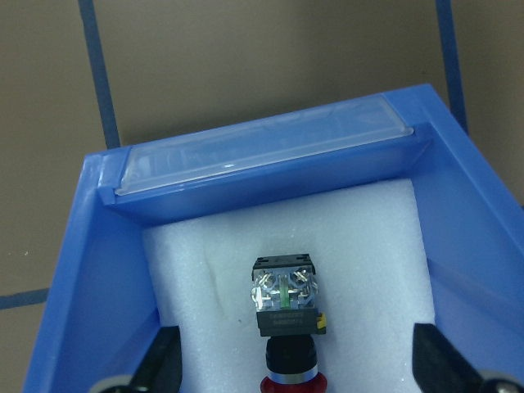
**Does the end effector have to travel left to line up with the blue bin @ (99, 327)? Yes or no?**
yes

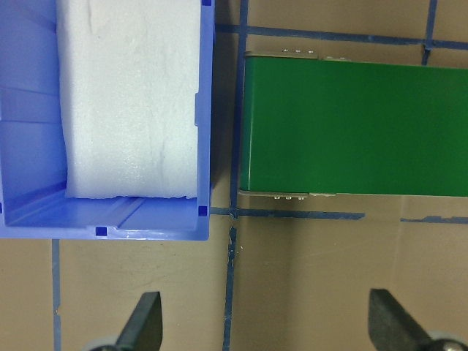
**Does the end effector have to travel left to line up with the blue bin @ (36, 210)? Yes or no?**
yes

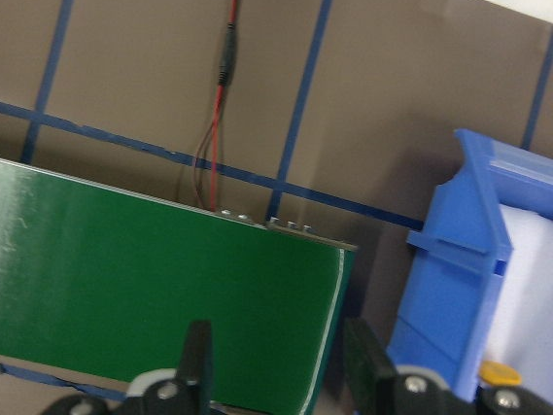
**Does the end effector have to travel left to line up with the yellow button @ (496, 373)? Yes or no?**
no

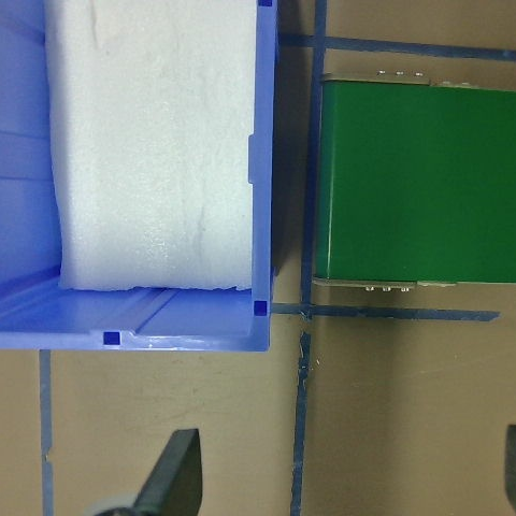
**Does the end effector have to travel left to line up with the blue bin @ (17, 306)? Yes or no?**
yes

